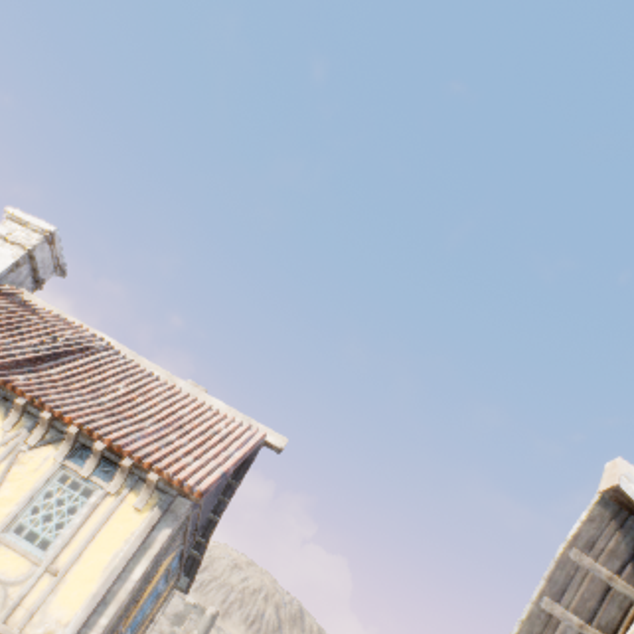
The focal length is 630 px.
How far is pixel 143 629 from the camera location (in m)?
11.7

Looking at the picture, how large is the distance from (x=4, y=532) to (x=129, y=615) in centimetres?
236

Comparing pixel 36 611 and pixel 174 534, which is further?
pixel 174 534

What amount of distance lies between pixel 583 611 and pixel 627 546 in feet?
2.24

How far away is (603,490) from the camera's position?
5.43 metres

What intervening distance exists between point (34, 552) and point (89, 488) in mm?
1204

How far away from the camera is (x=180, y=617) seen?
45.7m

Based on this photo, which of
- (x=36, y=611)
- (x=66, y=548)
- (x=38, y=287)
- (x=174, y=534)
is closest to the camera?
(x=36, y=611)

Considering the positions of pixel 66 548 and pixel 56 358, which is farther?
pixel 56 358

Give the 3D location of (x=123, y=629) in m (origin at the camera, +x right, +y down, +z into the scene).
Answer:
(-3.16, 5.12, 9.86)

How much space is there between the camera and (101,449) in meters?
9.79

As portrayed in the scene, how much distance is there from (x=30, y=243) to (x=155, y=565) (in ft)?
29.2

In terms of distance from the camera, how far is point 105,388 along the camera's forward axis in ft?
39.9

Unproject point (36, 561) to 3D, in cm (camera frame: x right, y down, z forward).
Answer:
(-408, 359, 883)

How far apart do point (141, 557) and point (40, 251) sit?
28.9 ft

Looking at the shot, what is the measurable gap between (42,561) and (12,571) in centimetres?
40

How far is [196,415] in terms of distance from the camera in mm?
12698

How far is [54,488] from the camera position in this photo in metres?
9.61

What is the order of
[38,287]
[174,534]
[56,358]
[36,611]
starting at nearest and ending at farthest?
[36,611]
[174,534]
[56,358]
[38,287]

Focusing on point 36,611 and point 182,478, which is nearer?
point 36,611

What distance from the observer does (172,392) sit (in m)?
13.2

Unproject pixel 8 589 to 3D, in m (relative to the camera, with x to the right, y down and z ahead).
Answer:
(-4.35, 3.87, 8.54)

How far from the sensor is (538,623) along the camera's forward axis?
536 centimetres
